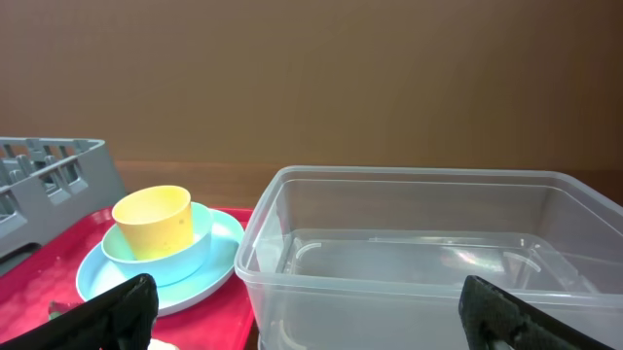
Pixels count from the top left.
Input: vertical offset of the red tray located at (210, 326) from the tool axis in the gripper's frame (mm)?
Output: 185mm down.
Input: How much more must the gripper move forward for its fingers to be level with the pale blue bowl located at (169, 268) (mm)?
Output: Roughly 175mm.
Input: side-to-side offset of the pale blue bowl from fingertips
(Unit: mm)
Output: 141mm left.
Input: Project the fingertip-to-red tray vector onto the approach axis: how long is it (mm)?
Output: Roughly 140mm.
Input: do i go right to grab the red tray? Write 1 for yes and 0 for no.
Output: 0
